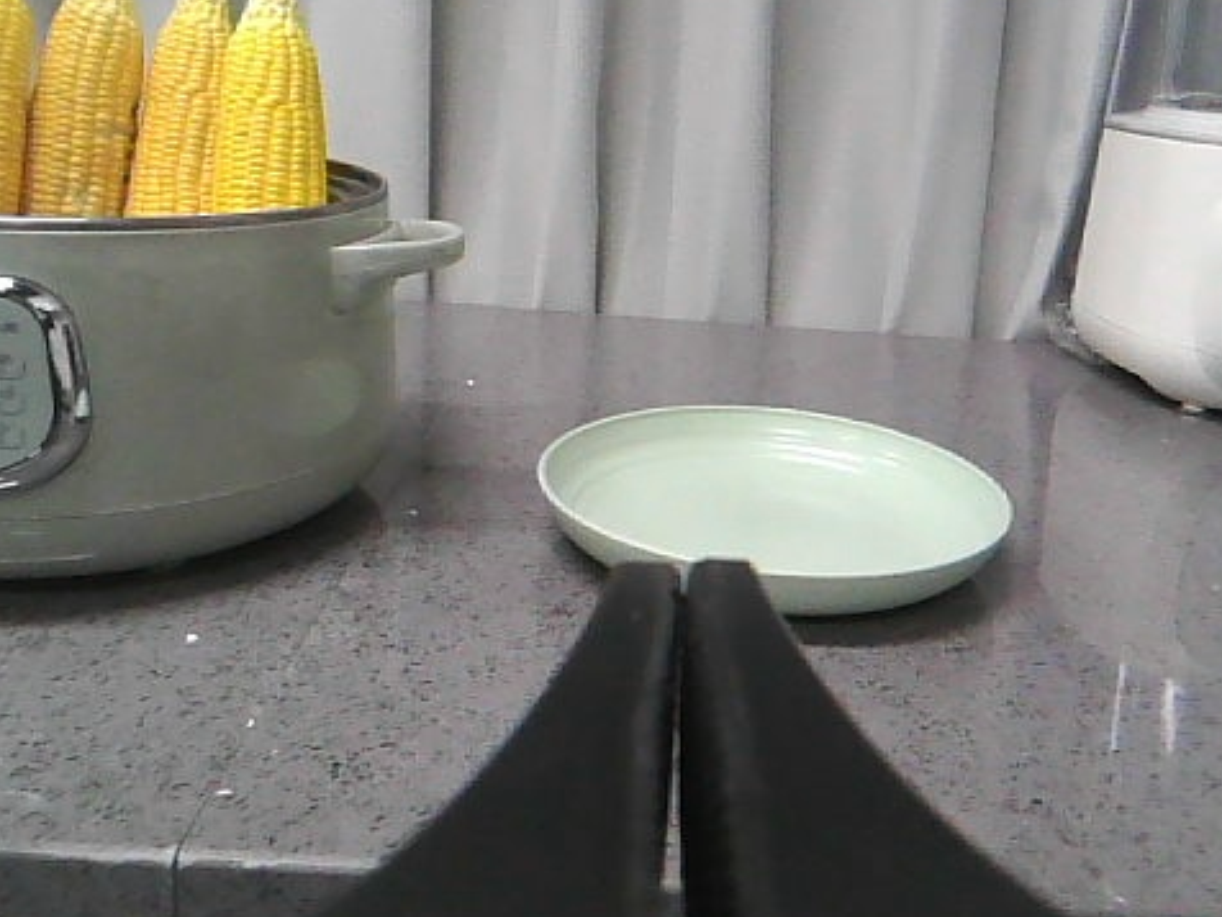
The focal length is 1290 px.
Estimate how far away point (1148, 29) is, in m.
0.847
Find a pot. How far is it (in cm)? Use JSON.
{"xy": [103, 396], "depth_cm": 42.2}
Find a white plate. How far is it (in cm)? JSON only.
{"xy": [856, 517], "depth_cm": 56.1}
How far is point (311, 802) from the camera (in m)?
0.351
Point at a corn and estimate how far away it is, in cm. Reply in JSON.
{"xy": [183, 83], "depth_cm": 57.1}
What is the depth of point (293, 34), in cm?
55.5
